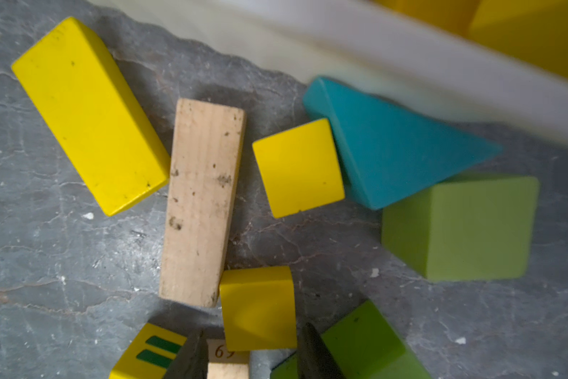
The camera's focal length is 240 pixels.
<question>If a sheet slid horizontally across the camera's lens and covered the cube seen at (299, 168) before the bar, which side did it come in from, left or right?
a: left b: right</question>
<answer>b</answer>
<question>Would sliding the cube seen at (299, 168) rightward in the image start closing the horizontal gap to the bar?
a: yes b: no</question>
<answer>b</answer>
<question>Were the teal wedge dragged directly away from the gripper, would it drift right or left in this view?
a: right b: left</question>
<answer>a</answer>
<question>Which direction, right or left, do you sweep the teal wedge to get it closer to the gripper, as the camera sees it?
a: left b: right</question>
<answer>a</answer>
